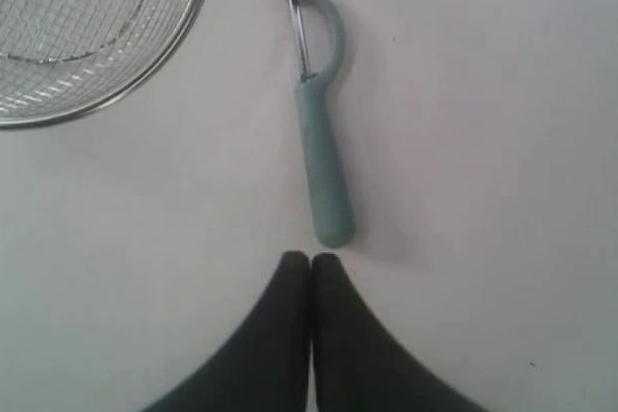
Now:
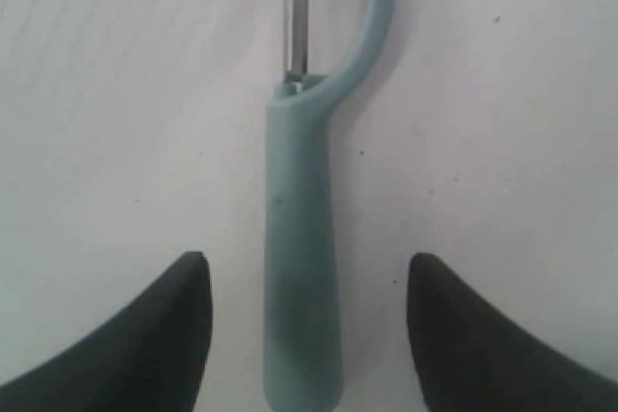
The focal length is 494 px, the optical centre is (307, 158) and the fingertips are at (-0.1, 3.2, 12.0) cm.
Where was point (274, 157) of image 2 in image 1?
[302, 112]
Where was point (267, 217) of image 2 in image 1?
[302, 141]
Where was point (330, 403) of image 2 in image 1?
[350, 234]
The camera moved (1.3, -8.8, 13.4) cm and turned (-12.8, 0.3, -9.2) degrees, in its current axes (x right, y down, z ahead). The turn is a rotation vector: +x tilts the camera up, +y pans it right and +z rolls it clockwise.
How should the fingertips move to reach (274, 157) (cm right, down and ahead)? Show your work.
Match in image 1: (302, 112)
Lens distortion: small
Corrected for the turn = (302, 112) rotated by (12.8, -0.3, 9.2) degrees = (316, -4)
Disparity in y = -4 - 157 = -161 px
Pixels from centre = -4 - 158 = -162 px
Depth = (focal length * move down - pixels from centre * move ahead) / disparity = (494 * (-8.8) - (-162) * 13.4) / (-161) = (-4347.2 - (-2170.8)) / (-161) = -2176.4 / (-161) = 13.5 cm
Right of the camera = (x - centre x) * depth / focal length = (274 - 307) * 13.5 / 494 = -0.9 cm
Down from the camera = (y - centre y) * depth / focal length = (157 - 158) * 13.5 / 494 = 0.0 cm
Offset = (right, down, depth) - fingertips = (-0.9, 0.0, 13.5) - (-0.1, 3.2, 12.0) = (-0.8, -3.2, 1.5) cm
Between the fingers? no
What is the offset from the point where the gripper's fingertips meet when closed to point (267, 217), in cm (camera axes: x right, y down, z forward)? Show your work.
Match in image 1: (302, 141)
Lens distortion: small
Corrected for the turn = (302, 141) rotated by (12.8, -0.3, 9.2) degrees = (311, 27)
Disparity in y = 27 - 217 = -190 px
Pixels from centre = 27 - 158 = -131 px
Depth = (focal length * move down - pixels from centre * move ahead) / disparity = (494 * (-8.8) - (-131) * 13.4) / (-190) = (-4347.2 - (-1755.4)) / (-190) = -2591.8 / (-190) = 13.6 cm
Right of the camera = (x - centre x) * depth / focal length = (267 - 307) * 13.6 / 494 = -1.1 cm
Down from the camera = (y - centre y) * depth / focal length = (217 - 158) * 13.6 / 494 = 1.6 cm
Offset = (right, down, depth) - fingertips = (-1.1, 1.6, 13.6) - (-0.1, 3.2, 12.0) = (-1.0, -1.6, 1.6) cm
Between the fingers? no
